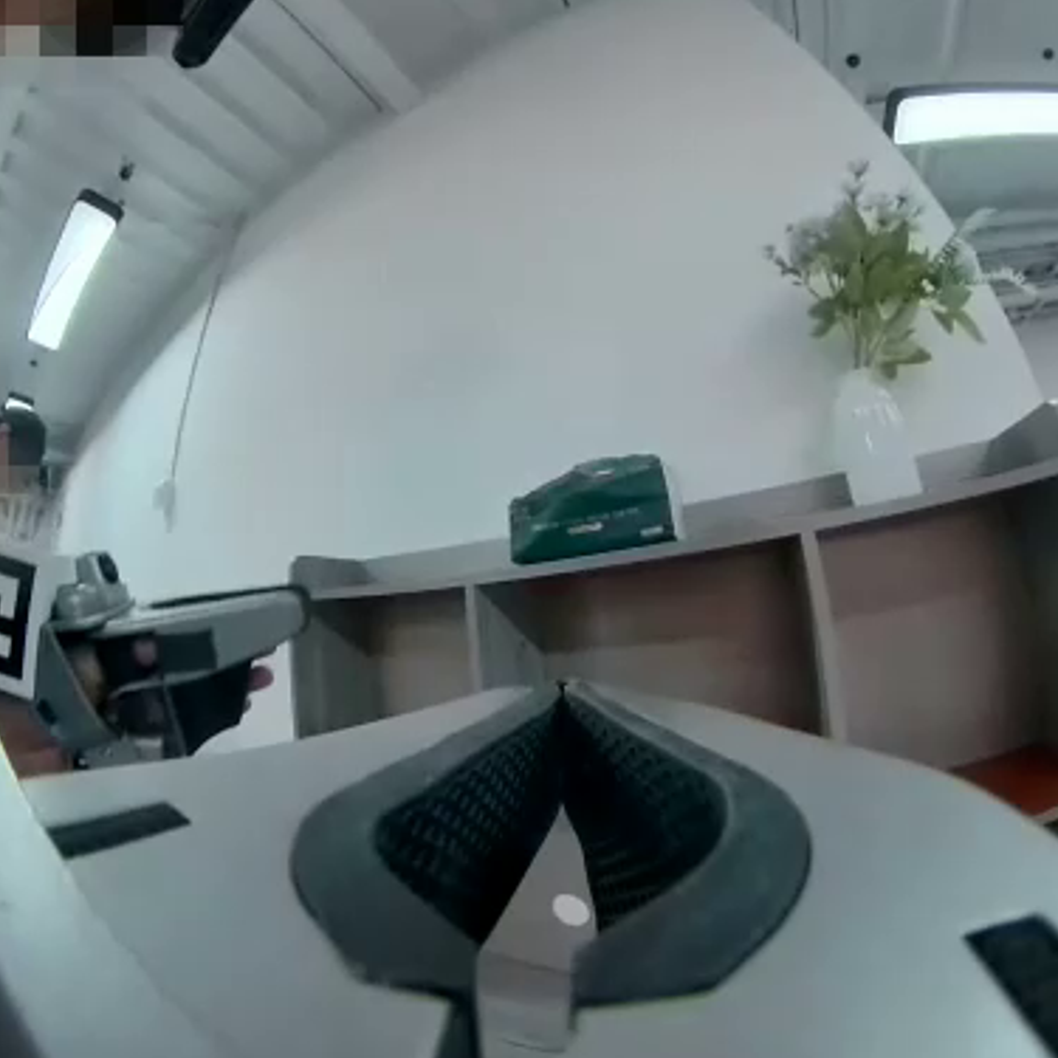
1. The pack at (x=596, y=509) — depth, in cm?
39.4
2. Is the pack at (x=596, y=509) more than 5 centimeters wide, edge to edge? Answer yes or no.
yes
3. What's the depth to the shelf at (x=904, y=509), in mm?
292
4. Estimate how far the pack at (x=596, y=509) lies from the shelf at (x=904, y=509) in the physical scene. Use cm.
26.4
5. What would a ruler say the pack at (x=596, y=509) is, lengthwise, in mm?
159
